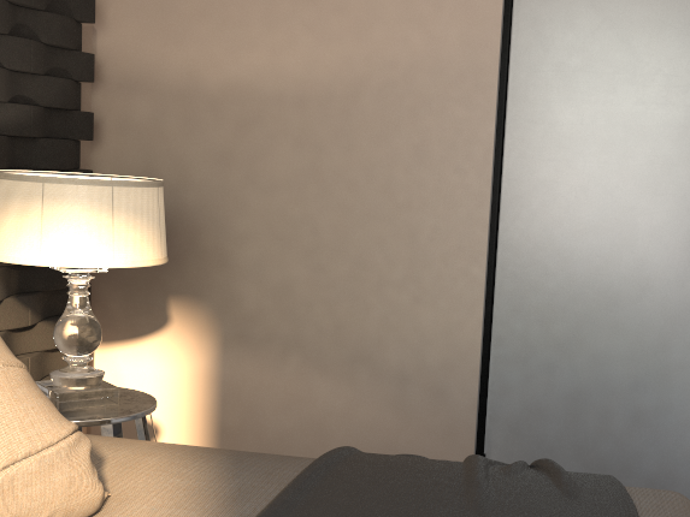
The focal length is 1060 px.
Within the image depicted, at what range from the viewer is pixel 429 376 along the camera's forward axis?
3816 mm

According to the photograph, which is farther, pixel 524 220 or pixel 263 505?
pixel 524 220

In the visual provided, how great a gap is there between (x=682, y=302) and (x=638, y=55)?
0.87 m

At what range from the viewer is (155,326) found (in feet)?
13.4

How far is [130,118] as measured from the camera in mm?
4035

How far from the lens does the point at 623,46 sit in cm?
359

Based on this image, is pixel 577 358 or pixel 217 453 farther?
pixel 577 358

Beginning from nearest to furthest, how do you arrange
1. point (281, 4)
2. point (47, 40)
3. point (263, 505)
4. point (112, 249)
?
1. point (263, 505)
2. point (112, 249)
3. point (47, 40)
4. point (281, 4)

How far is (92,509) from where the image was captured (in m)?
1.68

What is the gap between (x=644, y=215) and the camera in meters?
3.62

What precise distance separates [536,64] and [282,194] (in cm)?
102

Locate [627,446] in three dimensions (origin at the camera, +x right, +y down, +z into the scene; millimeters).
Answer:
(1011, 679, 3694)

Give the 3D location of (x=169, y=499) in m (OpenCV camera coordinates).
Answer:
(-0.29, 0.40, 1.81)

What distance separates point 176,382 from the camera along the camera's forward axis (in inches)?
160

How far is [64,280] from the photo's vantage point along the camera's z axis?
376 centimetres

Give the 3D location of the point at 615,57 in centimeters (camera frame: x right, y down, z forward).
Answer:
(93, -70, 360)

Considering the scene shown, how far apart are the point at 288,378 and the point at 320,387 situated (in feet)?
0.41

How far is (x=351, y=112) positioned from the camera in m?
3.82

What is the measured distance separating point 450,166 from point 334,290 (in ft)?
2.03

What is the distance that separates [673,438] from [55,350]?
7.13 ft

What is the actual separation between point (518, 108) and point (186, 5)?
124 centimetres

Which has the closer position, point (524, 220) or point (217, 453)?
point (217, 453)

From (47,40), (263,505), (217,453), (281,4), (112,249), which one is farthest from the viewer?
(281,4)
